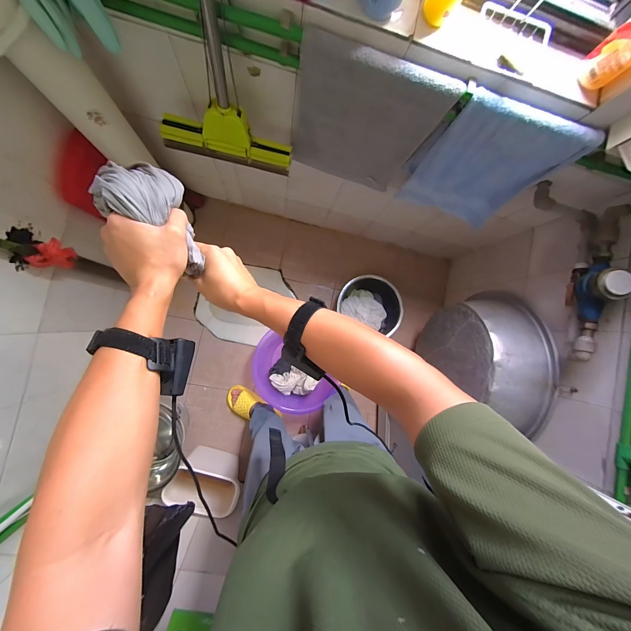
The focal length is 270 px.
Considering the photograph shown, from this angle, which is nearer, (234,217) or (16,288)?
(16,288)

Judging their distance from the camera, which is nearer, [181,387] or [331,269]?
[181,387]

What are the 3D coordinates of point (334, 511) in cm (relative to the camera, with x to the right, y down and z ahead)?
(2.4, 24.9, 34.7)

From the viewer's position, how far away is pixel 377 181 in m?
0.86

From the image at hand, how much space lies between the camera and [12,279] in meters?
0.67

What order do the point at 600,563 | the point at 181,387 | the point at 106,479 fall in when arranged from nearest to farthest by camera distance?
1. the point at 600,563
2. the point at 106,479
3. the point at 181,387

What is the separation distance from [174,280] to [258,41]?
524mm

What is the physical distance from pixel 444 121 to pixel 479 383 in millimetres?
775

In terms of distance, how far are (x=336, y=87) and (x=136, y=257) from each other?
1.788 ft

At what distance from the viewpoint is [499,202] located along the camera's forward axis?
0.84 metres

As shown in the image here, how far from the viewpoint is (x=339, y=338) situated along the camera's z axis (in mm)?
302

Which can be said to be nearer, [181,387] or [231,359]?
[181,387]

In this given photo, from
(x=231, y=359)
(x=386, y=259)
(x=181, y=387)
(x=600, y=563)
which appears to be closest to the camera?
(x=600, y=563)

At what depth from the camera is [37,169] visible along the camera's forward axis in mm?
657

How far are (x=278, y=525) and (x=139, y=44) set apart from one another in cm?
103.3

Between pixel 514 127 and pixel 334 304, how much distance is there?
3.086 feet

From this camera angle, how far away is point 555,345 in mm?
860

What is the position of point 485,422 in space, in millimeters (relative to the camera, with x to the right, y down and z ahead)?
(146, 92, 235)

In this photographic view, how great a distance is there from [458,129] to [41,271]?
3.668ft

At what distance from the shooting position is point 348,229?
1396mm

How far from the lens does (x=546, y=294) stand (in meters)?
0.97

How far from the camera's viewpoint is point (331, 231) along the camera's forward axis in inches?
56.35

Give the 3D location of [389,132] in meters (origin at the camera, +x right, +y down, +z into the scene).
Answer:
(0.181, -0.447, 0.671)
